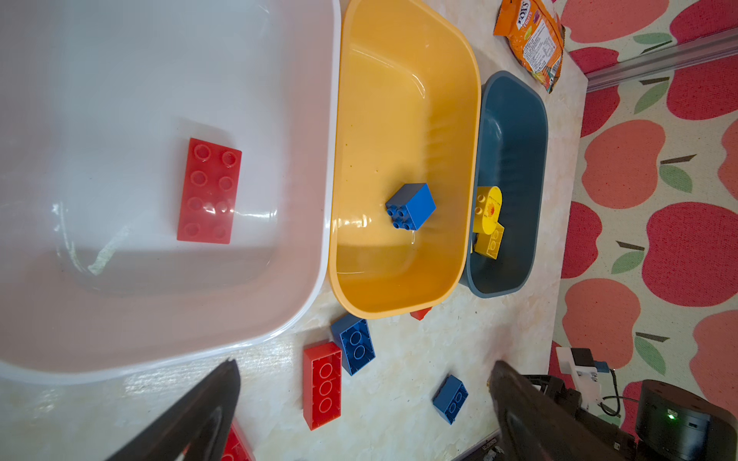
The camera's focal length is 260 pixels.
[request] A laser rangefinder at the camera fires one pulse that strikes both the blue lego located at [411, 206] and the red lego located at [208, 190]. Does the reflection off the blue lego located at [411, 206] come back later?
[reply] Yes
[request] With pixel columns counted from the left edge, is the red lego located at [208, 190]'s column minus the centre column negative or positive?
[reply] Negative
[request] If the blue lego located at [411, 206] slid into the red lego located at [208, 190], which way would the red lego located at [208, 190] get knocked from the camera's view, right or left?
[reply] Left
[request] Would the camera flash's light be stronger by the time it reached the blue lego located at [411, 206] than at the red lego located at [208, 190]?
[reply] No
